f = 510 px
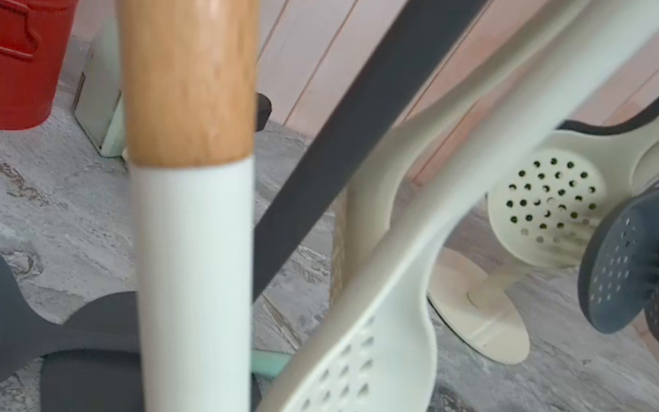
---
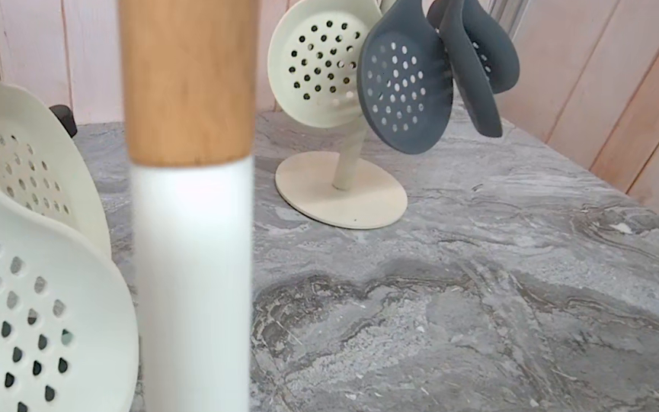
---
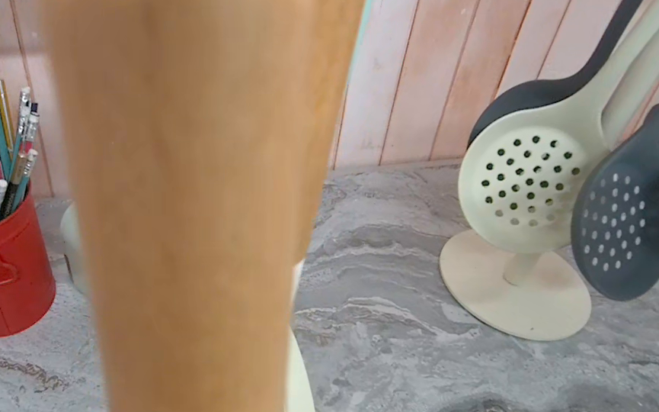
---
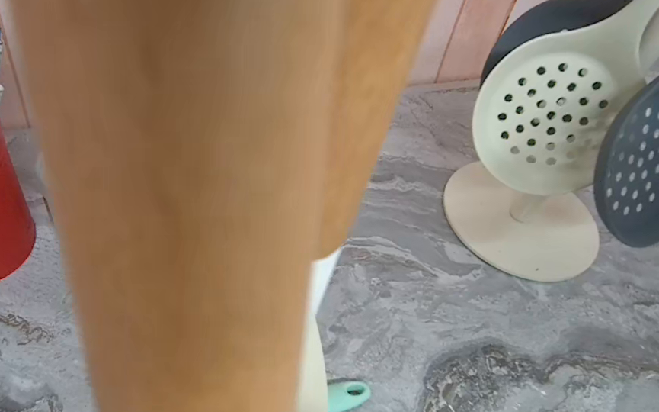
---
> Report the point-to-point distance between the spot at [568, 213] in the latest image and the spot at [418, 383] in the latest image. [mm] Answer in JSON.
{"value_mm": 240}
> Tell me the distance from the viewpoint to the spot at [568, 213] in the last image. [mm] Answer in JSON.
{"value_mm": 547}
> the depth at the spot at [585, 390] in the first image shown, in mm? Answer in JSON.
{"value_mm": 589}
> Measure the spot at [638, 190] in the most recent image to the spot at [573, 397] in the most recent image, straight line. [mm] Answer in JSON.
{"value_mm": 150}
